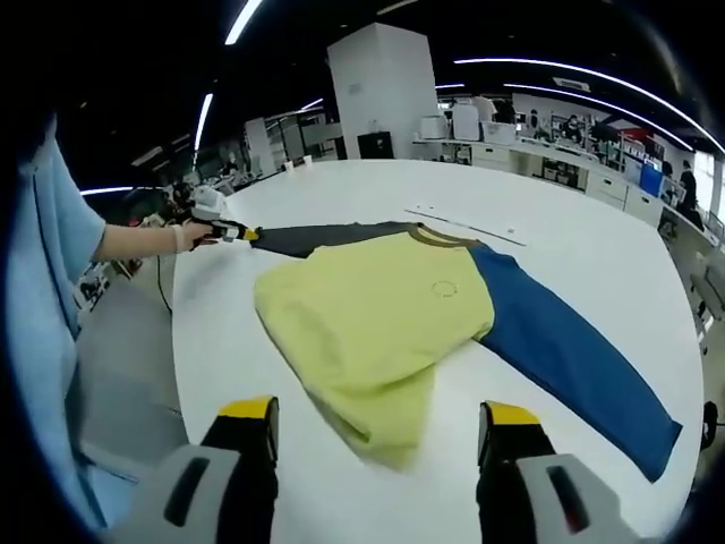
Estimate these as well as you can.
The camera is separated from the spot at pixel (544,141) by 3101 millimeters.
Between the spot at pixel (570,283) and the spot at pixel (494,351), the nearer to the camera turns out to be the spot at pixel (494,351).
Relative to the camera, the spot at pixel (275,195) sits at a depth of 947 millimeters.
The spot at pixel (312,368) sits 230 millimeters from the camera.
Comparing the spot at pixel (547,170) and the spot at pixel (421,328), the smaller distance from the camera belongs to the spot at pixel (421,328).
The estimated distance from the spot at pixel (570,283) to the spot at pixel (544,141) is 5052 millimeters.
